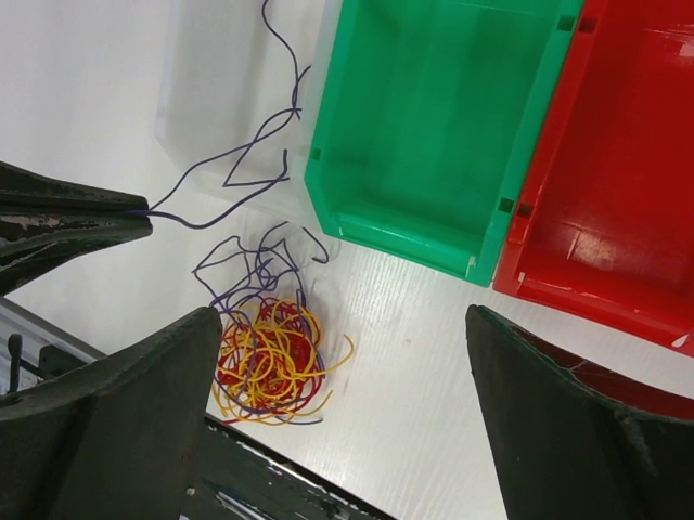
<question>What's the depth of pixel 207,275 in this frame?</question>
<answer>42.2 centimetres</answer>
<question>quick q: pixel 72,251 farther from cam than pixel 156,398? Return a boolean.</question>
<answer>True</answer>
<question>Which of these is closer to the viewer: pixel 585,497 or pixel 588,72?</question>
<answer>Pixel 585,497</answer>
<question>please estimate depth for pixel 331,401</question>
<answer>39.2 centimetres</answer>
